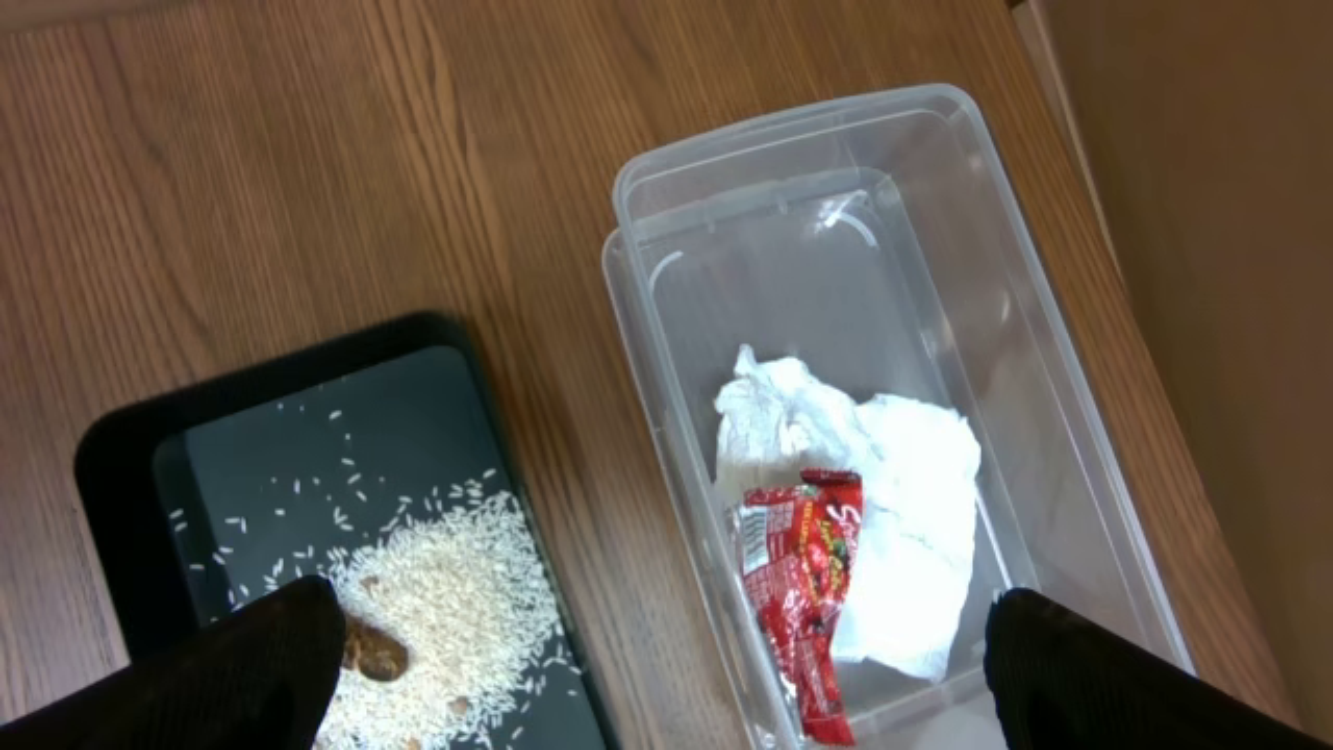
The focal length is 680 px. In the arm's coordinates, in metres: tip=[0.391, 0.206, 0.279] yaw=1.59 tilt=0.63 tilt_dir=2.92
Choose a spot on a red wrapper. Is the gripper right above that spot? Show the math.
Red wrapper: at (798, 519)
Where the gripper would land: (576, 516)
Gap right in the image ≈ 0.103 m
Gap up in the image ≈ 0.002 m
Image right, in the arm's axes = (cos(yaw), sin(yaw)) = (cos(1.59), sin(1.59)) = (-0.019, 1.000)
Image up, in the arm's axes = (-sin(yaw), cos(yaw)) = (-1.000, -0.019)
Move = gap right × image right + gap up × image up = 0.103 × (-0.019, 1.000) + 0.002 × (-1.000, -0.019) = (-0.004, 0.103) m
New position = tip + move = (0.391, 0.206) + (-0.004, 0.103) = (0.387, 0.309) m
Length of the move = √((-0.004)² + 0.103²) = 0.103 m
Lined up (within 0.02 m)? 0.103 ≥ 0.02, so no
